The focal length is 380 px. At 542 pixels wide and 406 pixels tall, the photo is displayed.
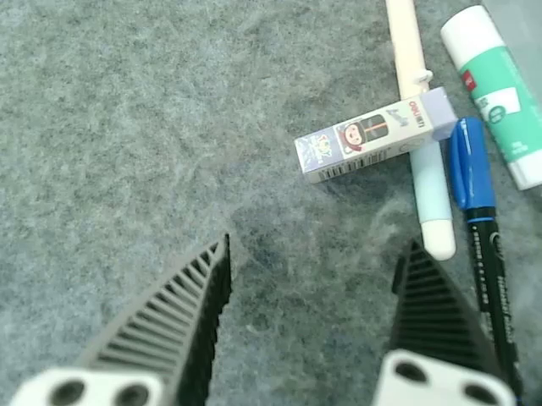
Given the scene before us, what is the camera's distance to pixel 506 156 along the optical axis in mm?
157

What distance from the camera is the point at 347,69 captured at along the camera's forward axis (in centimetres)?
17.4

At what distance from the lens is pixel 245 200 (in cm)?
16.0

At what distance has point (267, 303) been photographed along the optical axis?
0.491 ft

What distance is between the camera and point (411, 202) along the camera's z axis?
15.6 cm

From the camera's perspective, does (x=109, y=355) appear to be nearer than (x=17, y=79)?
Yes

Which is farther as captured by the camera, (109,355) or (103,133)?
(103,133)

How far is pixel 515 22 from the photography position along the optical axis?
0.156 meters

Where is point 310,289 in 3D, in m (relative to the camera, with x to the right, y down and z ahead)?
(0.016, 0.032, 0.149)

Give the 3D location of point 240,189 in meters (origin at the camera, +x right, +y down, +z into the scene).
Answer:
(-0.013, -0.008, 0.162)

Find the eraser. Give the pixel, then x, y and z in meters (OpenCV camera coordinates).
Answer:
(373, 138), at (0.039, -0.026, 0.146)

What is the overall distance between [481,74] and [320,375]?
136mm

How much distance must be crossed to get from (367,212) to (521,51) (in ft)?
0.294

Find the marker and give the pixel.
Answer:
(478, 220)

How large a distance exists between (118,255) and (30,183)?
51 mm

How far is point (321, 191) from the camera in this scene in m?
0.159

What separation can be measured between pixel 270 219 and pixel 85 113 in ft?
0.316

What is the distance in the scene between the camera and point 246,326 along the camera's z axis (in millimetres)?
148
